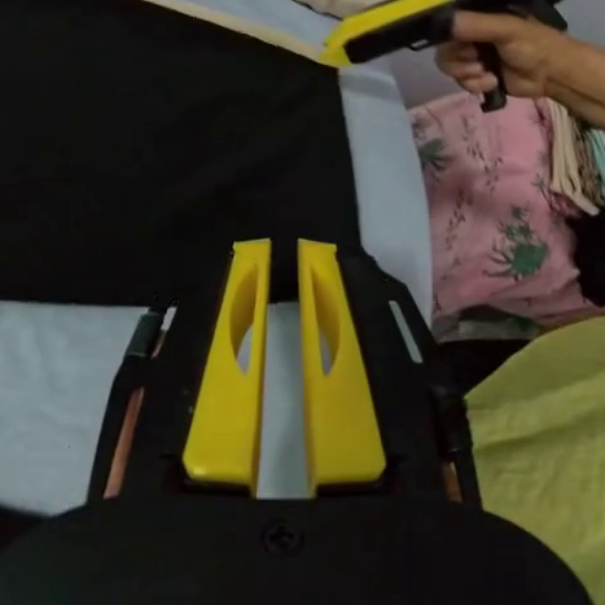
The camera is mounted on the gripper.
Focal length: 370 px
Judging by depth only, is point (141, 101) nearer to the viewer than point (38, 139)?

No

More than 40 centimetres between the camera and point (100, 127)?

No

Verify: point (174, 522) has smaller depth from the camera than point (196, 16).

Yes

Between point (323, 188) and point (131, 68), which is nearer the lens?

Point (131, 68)

